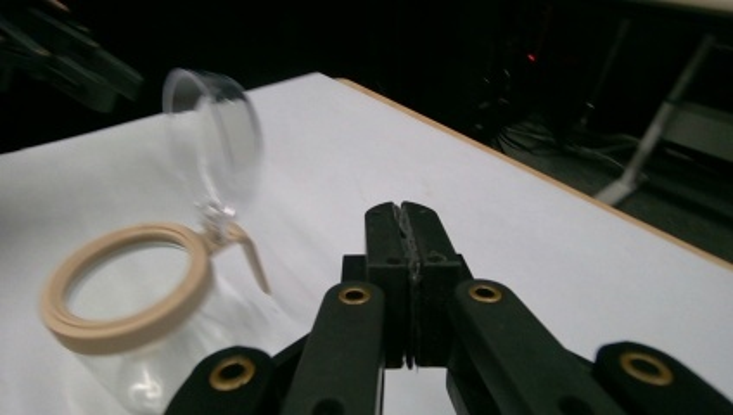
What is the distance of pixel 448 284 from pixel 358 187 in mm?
334

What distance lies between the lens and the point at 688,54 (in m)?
1.373

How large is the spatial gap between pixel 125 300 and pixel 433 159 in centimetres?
34.1

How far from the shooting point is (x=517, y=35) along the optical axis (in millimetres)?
1492

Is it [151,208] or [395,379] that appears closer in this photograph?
[395,379]

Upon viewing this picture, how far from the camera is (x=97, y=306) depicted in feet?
0.932

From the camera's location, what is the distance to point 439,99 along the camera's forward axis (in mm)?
1612

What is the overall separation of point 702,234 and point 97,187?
1805 mm

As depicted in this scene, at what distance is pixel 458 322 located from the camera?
6.8 centimetres

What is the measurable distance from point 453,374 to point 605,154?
1946 mm

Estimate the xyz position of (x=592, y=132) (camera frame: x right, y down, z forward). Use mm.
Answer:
(1050, -347, 1733)

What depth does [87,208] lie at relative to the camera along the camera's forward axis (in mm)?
367

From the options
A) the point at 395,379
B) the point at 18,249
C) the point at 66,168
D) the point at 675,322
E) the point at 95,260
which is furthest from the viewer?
the point at 66,168

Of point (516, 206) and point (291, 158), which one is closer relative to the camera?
point (516, 206)

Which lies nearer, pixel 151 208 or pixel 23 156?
pixel 151 208

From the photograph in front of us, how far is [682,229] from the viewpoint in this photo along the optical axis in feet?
4.543

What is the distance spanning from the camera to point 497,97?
164.8cm

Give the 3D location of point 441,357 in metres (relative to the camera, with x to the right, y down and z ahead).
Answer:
(0.016, 0.031, 0.078)

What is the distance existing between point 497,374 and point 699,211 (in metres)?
1.891

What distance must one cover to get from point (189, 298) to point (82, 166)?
1.115 feet

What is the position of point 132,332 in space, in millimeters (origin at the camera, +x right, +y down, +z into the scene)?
(-107, 58, 171)

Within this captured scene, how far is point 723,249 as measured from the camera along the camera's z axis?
4.310 ft

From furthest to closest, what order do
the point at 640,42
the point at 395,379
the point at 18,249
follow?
the point at 640,42, the point at 18,249, the point at 395,379
